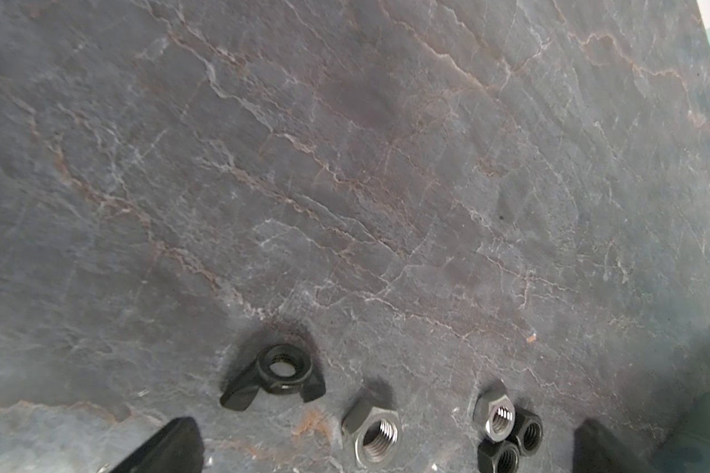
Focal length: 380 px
If you reflected this image in a mirror held along its bottom edge, would the reflection show the small silver nut at (369, 425) to the right or left of the black nut at (496, 455)? Left
If a cover slid in from the right edge of the image, would the black nut at (496, 455) be hidden after or before the small silver nut at (369, 425)? Before
